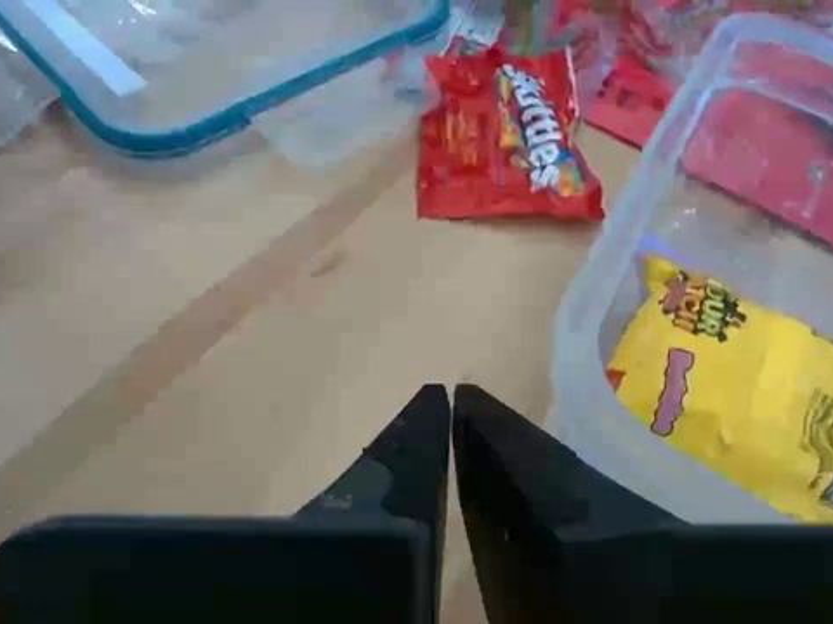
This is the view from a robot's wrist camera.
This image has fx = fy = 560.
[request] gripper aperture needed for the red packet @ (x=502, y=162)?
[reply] About 0.059 m.
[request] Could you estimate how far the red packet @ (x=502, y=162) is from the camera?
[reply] About 0.220 m.
